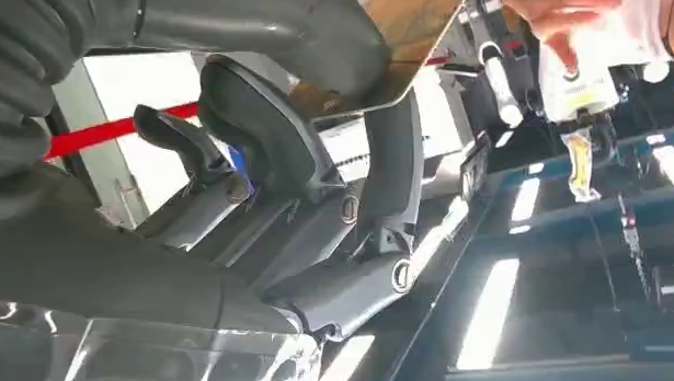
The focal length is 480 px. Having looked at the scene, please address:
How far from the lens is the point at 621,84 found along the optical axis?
5.974 feet

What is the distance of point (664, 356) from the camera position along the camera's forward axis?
1857 millimetres

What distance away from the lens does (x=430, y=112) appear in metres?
5.959

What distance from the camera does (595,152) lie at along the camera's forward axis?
198.0cm

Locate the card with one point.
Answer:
[425, 7]
